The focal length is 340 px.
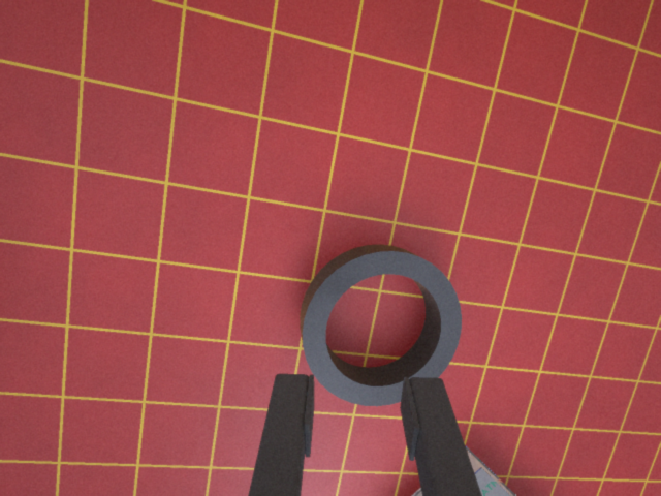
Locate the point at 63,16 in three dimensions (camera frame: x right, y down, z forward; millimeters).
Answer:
(-140, -122, 179)

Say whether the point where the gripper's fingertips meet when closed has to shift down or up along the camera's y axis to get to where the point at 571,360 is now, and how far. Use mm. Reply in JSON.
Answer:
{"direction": "down", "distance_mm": 33}

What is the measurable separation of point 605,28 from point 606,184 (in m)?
0.10

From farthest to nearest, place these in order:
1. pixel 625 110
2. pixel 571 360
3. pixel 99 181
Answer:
pixel 571 360, pixel 625 110, pixel 99 181

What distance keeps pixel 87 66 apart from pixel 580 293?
1.181 feet

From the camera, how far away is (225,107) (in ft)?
0.65

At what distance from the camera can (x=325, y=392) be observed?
24.4 centimetres

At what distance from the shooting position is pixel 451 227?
0.23m

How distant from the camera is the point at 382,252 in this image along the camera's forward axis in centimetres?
20.5

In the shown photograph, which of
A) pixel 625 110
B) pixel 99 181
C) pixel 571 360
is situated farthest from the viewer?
pixel 571 360

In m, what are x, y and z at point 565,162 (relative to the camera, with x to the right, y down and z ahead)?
(0.165, -0.060, 0.239)

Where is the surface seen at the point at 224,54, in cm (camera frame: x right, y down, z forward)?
(-6.0, -11.0, 19.4)

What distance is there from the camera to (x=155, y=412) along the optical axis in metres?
0.23

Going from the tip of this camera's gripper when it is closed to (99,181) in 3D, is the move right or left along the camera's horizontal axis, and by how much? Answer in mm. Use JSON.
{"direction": "left", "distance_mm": 144}

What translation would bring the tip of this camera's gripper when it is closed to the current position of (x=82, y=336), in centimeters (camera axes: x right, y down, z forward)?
(-16.5, -0.2, 7.6)

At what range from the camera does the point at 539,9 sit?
21.6cm

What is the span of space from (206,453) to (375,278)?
0.17 meters

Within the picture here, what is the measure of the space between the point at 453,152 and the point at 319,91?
9.6 cm

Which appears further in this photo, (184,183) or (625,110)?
(625,110)

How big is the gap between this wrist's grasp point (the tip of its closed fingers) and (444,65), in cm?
19.8

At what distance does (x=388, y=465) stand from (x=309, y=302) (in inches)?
6.26

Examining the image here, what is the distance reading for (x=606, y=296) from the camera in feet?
0.87

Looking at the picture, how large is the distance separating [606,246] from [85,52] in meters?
0.36

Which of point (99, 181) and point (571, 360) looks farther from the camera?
point (571, 360)

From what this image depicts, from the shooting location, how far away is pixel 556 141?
0.23 m

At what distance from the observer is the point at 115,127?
19.2 centimetres
